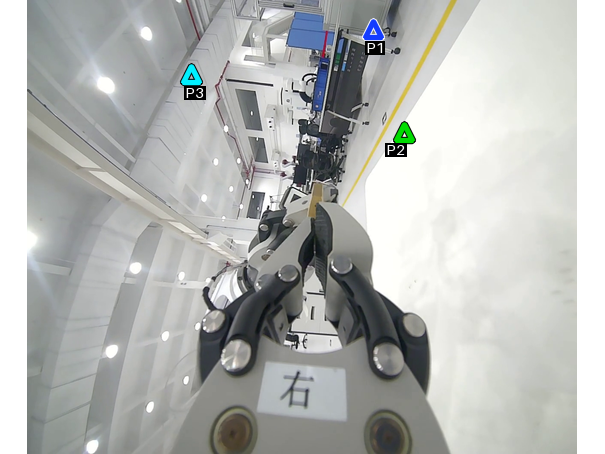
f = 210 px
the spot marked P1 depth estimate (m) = 2.44
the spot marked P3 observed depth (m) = 4.29
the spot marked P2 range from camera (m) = 0.44
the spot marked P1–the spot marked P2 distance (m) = 3.04
